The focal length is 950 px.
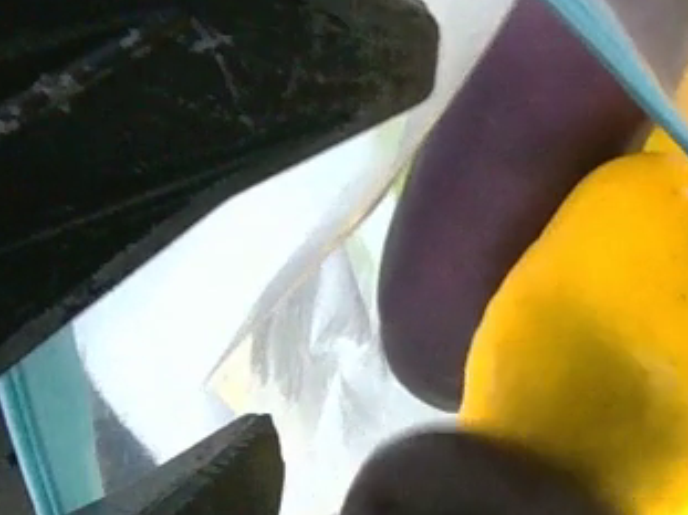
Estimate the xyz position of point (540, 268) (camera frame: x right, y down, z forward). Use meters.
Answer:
(0.036, 0.002, 0.172)

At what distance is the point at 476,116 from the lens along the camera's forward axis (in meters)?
0.193

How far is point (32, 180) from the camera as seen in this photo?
0.090 metres

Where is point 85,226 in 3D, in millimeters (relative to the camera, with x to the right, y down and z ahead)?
(-24, -3, 97)

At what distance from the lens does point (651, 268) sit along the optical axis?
0.159m

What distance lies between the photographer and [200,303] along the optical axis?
397 millimetres

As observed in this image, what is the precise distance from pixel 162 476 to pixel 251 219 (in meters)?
0.275

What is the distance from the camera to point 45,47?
0.083 meters

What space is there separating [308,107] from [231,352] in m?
0.294

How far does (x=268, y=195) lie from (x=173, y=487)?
278 mm

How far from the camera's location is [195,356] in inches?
15.65

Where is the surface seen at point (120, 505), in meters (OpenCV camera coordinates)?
(-0.024, 0.027, 0.108)

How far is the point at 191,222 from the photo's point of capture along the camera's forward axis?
0.103 metres

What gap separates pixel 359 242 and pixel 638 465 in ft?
0.692

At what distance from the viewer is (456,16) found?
1.168 feet

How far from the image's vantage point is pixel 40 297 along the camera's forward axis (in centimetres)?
9.5
